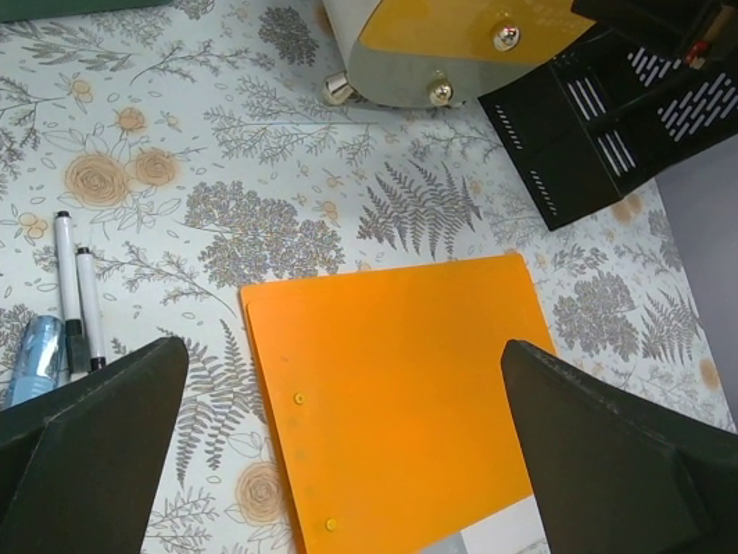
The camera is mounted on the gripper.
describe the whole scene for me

The camera looks down at a surface covered in a floral and fern pattern, with dark gripper fingers coming in from both lower corners. An orange folder lies between them, with pens and a blue object off to the left. Along the top are a yellow and pale object with shiny metal fittings and a black slotted plastic piece.

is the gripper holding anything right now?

No, nothing is between the fingers' grip.

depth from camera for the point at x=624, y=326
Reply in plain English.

The range from the camera to the point at x=624, y=326 is 634 mm.

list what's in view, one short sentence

An orange folder, two white markers with dark caps, a blue translucent object, a yellow and pale object with shiny metal knobs or feet, a black slotted organizer, a dark green edge and two dark gripper fingers, all over a floral-patterned surface.

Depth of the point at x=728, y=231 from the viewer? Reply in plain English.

The point at x=728, y=231 is at a depth of 738 mm.

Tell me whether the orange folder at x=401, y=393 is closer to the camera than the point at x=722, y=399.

yes

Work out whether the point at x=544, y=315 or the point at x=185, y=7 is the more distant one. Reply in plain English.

As for the point at x=544, y=315 and the point at x=185, y=7, the farther away is the point at x=544, y=315.

